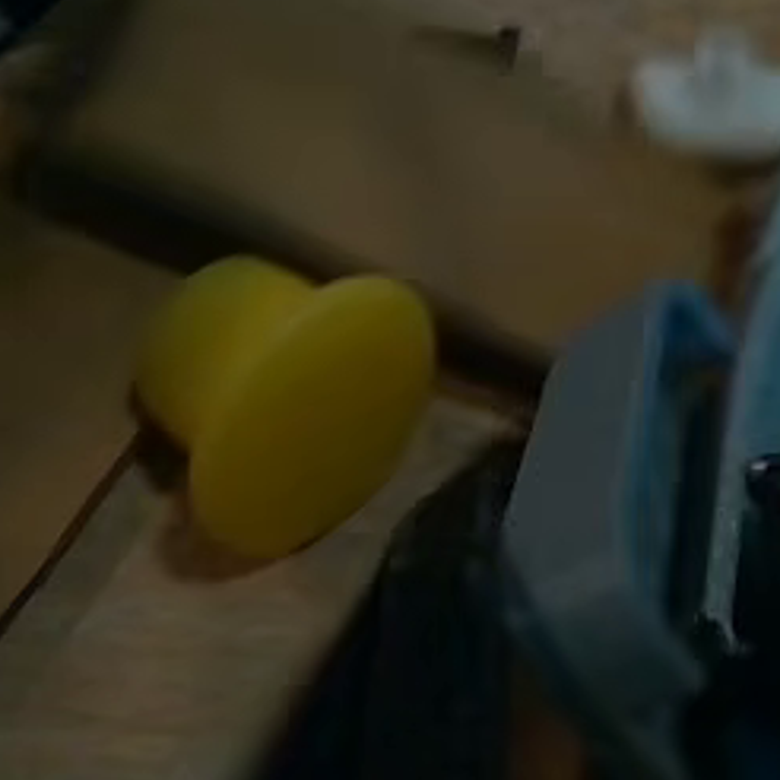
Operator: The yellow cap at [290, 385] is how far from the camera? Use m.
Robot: Approx. 0.118 m
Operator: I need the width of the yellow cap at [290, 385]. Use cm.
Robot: Approx. 2.7 cm
